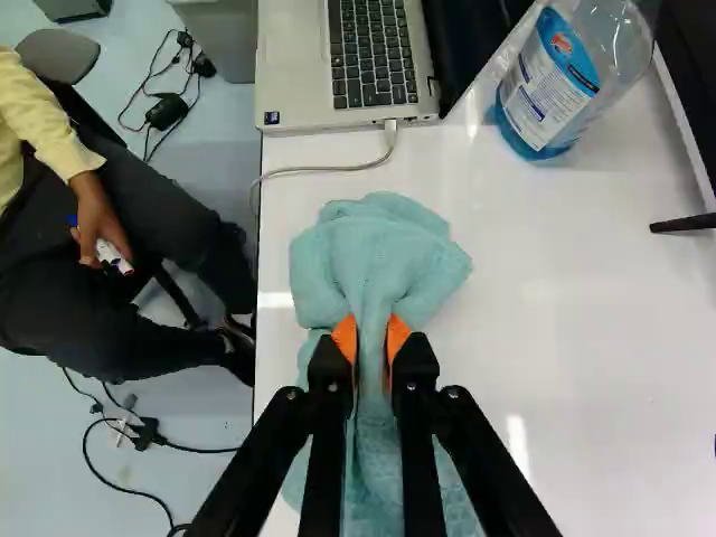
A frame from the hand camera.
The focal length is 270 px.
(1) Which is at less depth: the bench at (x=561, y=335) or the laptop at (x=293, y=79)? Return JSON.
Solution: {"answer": "bench"}
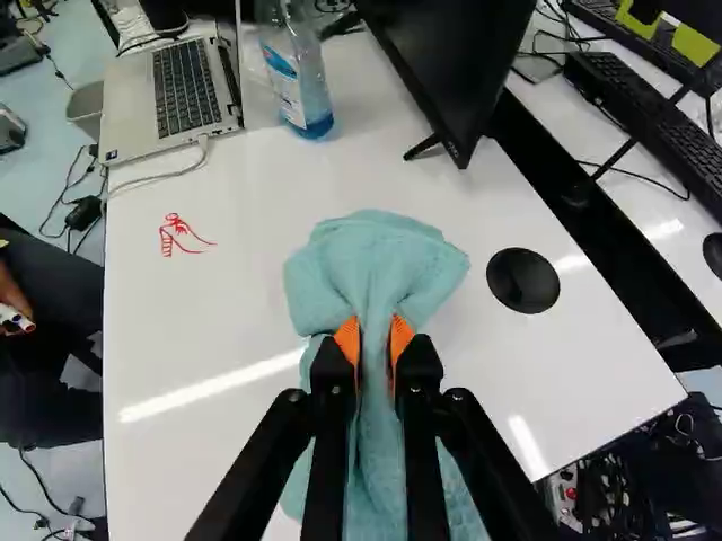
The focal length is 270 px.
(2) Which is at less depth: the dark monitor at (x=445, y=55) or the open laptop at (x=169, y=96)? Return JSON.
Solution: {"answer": "dark monitor"}
